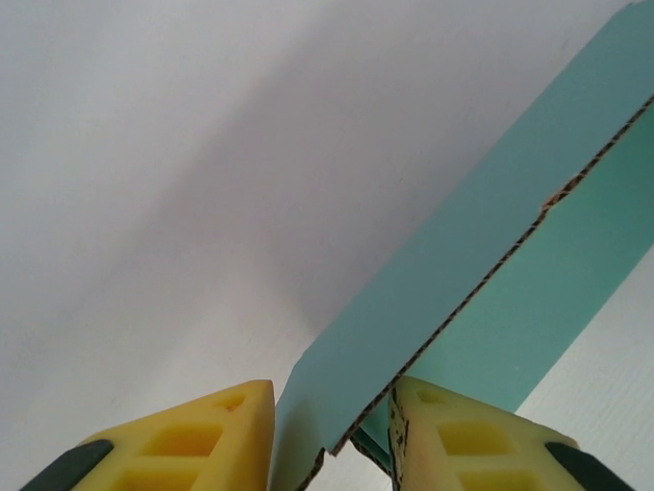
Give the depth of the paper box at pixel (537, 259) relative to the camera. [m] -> The depth is 0.217 m.
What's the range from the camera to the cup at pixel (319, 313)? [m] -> I can't tell, because I don't see any cup.
